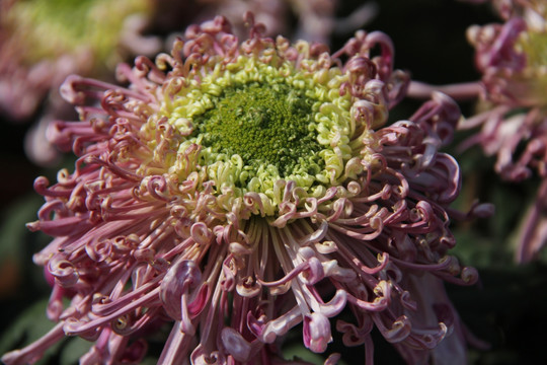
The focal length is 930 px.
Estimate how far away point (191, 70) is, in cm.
20.0
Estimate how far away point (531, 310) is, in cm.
23.2
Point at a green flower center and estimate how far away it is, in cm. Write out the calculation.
Pixel: (258, 128)
Opposite edges: (143, 126), (368, 132)
Size in the image = sqrt((368 - 143)**2 + (132 - 126)**2) = 225 px
Actual size ~ 4.6 cm
Distance from the camera = focal length * actual size / size in the image = 930 * 4.6 / 225 = 19.0 cm
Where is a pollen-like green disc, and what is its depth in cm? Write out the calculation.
Pixel: (262, 128)
Opposite edges: (194, 117), (322, 147)
Size in the image = sqrt((322 - 194)**2 + (147 - 117)**2) = 131 px
Actual size ~ 2.7 cm
Distance from the camera = focal length * actual size / size in the image = 930 * 2.7 / 131 = 19.2 cm
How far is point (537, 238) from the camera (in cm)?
23.8
